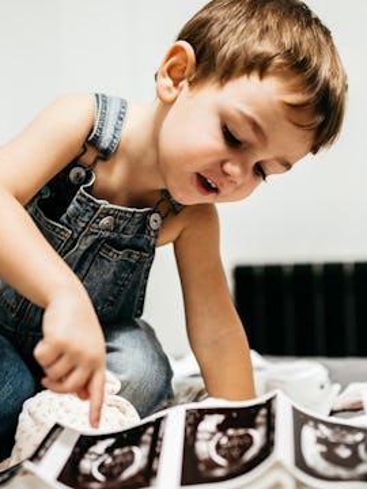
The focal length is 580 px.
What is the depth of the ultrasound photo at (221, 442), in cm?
47.5
